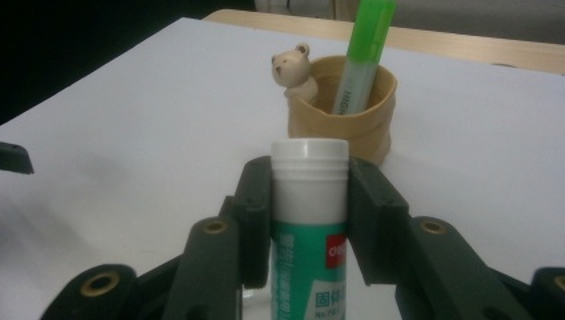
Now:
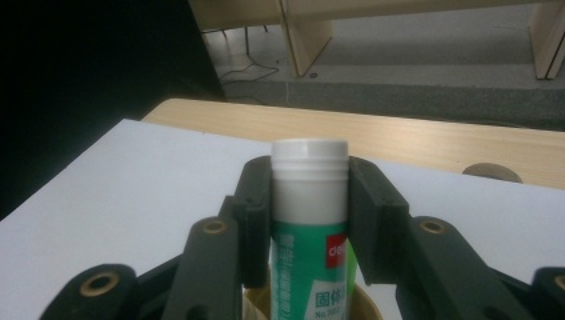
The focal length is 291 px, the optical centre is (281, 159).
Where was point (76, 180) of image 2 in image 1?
[144, 55]
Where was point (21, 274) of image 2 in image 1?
[107, 106]
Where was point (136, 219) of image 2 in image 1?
[197, 79]
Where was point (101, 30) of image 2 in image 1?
out of view
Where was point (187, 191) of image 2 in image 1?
[240, 64]
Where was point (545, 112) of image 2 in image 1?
out of view
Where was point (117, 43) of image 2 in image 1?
out of view
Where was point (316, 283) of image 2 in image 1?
moved
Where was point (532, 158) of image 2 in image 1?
[542, 62]
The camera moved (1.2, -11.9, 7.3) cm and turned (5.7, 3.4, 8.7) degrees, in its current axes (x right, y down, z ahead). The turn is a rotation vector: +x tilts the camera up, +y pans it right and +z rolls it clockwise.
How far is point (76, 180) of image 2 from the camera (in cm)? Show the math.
Same point in image 1: (144, 55)
Lens distortion: small
With the camera's turn undone = (144, 55) rotated by (-5.7, -3.4, -8.7) degrees = (114, 107)
Disparity in y = 107 − 180 = -73 px
Pixels from centre = 107 − 159 = -52 px
Depth = (focal length × move down − pixels from centre × move ahead) ÷ disparity = (291 × (-11.9) − (-52) × 7.3) ÷ (-73) = (-3462.9 − (-379.6)) ÷ (-73) = -3083.3 ÷ (-73) = 42.2 cm
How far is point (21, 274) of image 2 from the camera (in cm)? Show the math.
Same point in image 1: (107, 106)
Lens distortion: small
With the camera's turn undone = (107, 106) rotated by (-5.7, -3.4, -8.7) degrees = (80, 163)
Disparity in y = 163 − 274 = -111 px
Pixels from centre = 163 − 159 = 4 px
Depth = (focal length × move down − pixels from centre × move ahead) ÷ disparity = (291 × (-11.9) − 4 × 7.3) ÷ (-111) = (-3462.9 − 29.2) ÷ (-111) = -3492.1 ÷ (-111) = 31.5 cm
